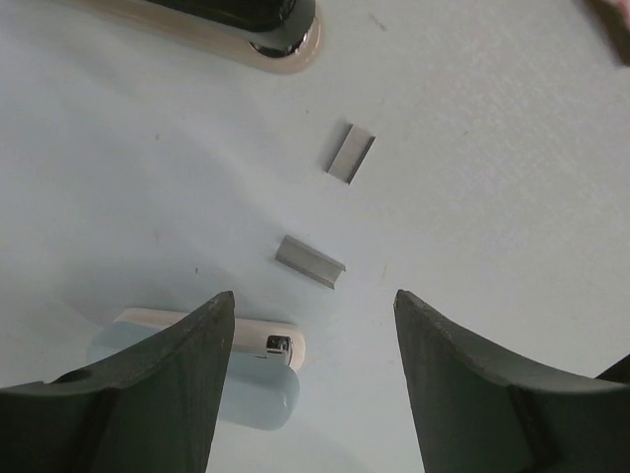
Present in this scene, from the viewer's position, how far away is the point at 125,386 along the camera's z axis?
0.066 m

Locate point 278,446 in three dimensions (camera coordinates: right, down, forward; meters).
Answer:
(-0.023, 0.133, 0.245)

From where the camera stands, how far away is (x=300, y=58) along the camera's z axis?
0.174 meters

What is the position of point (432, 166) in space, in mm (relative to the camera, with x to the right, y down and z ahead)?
(58, -34, 190)

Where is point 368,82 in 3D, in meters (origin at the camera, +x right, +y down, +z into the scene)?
(0.025, -0.070, 0.177)

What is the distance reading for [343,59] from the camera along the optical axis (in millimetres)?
174

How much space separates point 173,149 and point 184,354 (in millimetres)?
121

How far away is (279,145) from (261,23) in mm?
68

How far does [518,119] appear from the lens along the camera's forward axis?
0.183 m

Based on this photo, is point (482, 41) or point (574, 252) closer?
point (482, 41)

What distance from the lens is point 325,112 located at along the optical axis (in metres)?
0.181

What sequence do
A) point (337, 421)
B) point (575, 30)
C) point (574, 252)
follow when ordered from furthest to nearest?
point (337, 421) → point (574, 252) → point (575, 30)

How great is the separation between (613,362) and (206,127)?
267 mm

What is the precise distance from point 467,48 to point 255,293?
0.516ft

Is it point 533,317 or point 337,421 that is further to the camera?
point 337,421

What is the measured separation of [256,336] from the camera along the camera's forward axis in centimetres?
20.9

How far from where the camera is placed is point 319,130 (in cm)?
18.4

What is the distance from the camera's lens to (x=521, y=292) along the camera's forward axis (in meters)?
0.213

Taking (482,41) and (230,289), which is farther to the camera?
(230,289)

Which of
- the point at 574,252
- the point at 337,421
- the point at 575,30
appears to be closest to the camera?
the point at 575,30

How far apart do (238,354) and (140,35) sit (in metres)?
0.149

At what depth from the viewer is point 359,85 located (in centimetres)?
17.7

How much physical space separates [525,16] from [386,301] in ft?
0.490
